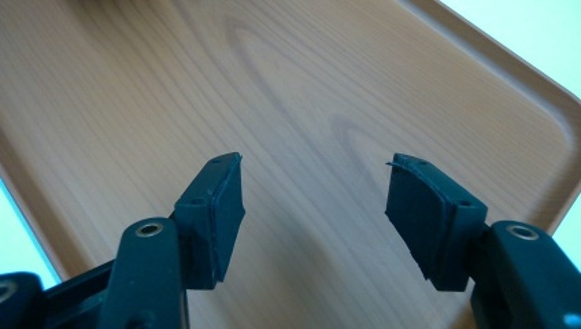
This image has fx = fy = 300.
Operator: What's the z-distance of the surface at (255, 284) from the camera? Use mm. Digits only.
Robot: 129
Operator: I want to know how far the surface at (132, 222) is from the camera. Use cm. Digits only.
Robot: 13.4
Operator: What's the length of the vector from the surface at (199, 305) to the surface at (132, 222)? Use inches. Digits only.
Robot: 1.9
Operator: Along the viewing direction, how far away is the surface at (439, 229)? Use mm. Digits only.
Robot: 75
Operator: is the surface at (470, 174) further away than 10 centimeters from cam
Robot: yes
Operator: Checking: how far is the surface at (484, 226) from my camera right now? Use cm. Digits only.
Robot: 7.1
